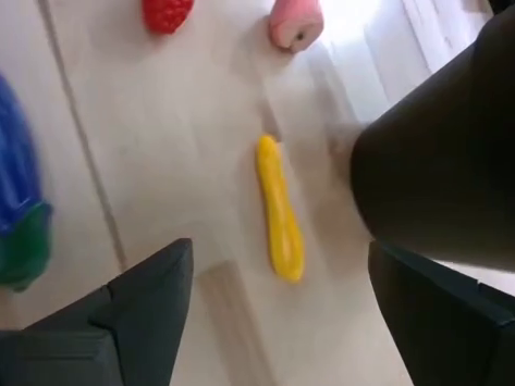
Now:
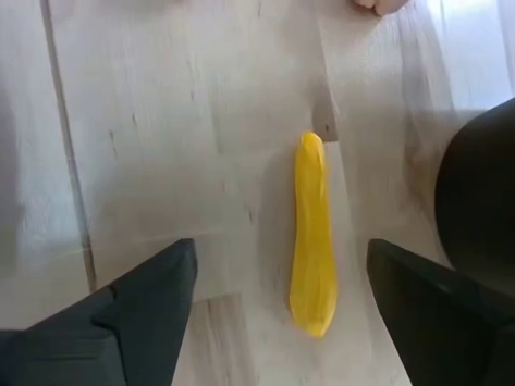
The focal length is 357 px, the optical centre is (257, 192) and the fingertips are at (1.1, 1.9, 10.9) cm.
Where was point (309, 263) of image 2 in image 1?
[282, 229]
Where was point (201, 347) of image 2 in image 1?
[212, 305]
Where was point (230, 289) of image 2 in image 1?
[226, 257]
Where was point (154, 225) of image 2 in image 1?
[164, 216]
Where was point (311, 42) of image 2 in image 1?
[253, 74]
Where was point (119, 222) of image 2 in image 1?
[137, 216]
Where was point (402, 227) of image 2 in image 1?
[335, 199]
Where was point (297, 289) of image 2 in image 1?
[276, 249]
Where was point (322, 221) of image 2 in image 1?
[284, 195]
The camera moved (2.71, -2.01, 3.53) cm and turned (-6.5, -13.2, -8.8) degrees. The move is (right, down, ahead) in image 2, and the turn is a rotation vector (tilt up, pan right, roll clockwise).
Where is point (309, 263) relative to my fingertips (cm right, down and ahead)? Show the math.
Same point in image 1: (282, 229)
Lens distortion: small
Without the rotation = (282, 229) rotated by (6.5, 13.2, 8.8) degrees = (364, 199)
Parallax in y = 199 - 263 = -64 px
Pixels from centre = 199 - 192 = 7 px
Depth = (focal length * move down - pixels from centre * move ahead) / parallax = (357 * (-2.01) - 7 * 3.53) / (-64) = (-717.57 - 24.71) / (-64) = -742.28 / (-64) = 11.6 cm
Right of the camera = (x - centre x) * depth / focal length = (309 - 257) * 11.6 / 357 = 1.7 cm
Down from the camera = (y - centre y) * depth / focal length = (263 - 192) * 11.6 / 357 = 2.3 cm
Offset = (right, down, depth) - fingertips = (1.7, 2.3, 11.6) - (1.1, 1.9, 10.9) = (0.6, 0.4, 0.7) cm
Would the fingertips close on that exact spot? yes
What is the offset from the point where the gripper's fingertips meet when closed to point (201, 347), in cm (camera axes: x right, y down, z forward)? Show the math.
Same point in image 1: (212, 305)
Lens distortion: small
Without the rotation = (212, 305) rotated by (6.5, 13.2, 8.8) degrees = (281, 260)
Parallax in y = 260 - 347 = -87 px
Pixels from centre = 260 - 192 = 68 px
Depth = (focal length * move down - pixels from centre * move ahead) / parallax = (357 * (-2.01) - 68 * 3.53) / (-87) = (-717.57 - 240.04) / (-87) = -957.61 / (-87) = 11.0 cm
Right of the camera = (x - centre x) * depth / focal length = (201 - 257) * 11.0 / 357 = -1.7 cm
Down from the camera = (y - centre y) * depth / focal length = (347 - 192) * 11.0 / 357 = 4.8 cm
Offset = (right, down, depth) - fingertips = (-1.7, 4.8, 11.0) - (1.1, 1.9, 10.9) = (-2.8, 2.9, 0.1) cm
Would the fingertips close on that exact spot? no
